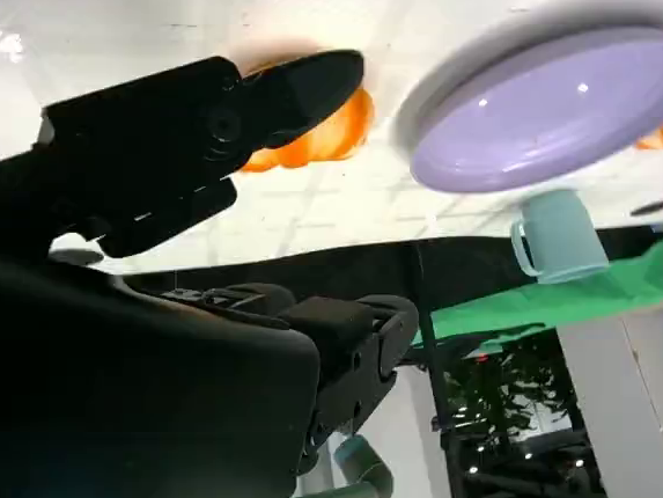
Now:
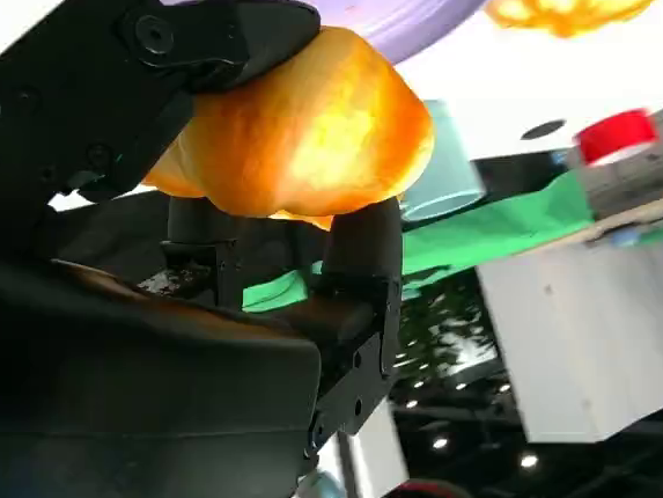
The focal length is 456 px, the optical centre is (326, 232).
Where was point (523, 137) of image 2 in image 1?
[632, 214]
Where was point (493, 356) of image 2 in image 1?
[568, 425]
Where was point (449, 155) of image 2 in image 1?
[581, 235]
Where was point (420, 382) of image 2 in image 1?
[487, 446]
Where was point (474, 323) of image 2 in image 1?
[547, 387]
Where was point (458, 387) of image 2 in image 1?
[528, 456]
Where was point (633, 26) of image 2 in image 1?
out of view
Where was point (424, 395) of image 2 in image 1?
[491, 459]
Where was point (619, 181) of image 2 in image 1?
out of view
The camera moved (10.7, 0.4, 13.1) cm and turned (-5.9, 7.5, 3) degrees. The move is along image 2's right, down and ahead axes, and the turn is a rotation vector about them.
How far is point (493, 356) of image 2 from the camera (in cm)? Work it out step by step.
Same point in image 1: (568, 425)
Lens distortion: small
Corrected for the turn = (568, 425) rotated by (5.9, -7.5, -3) degrees = (497, 352)
Shift in x = 497 - 493 = 4 px, too small to triangulate
Depth ~ 440.6 cm
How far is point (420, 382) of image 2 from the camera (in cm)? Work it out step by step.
Same point in image 1: (487, 446)
Lens distortion: small
Corrected for the turn = (487, 446) rotated by (5.9, -7.5, -3) degrees = (426, 378)
Shift in x = 426 - 420 = 6 px, too small to triangulate
Depth ~ 446.4 cm
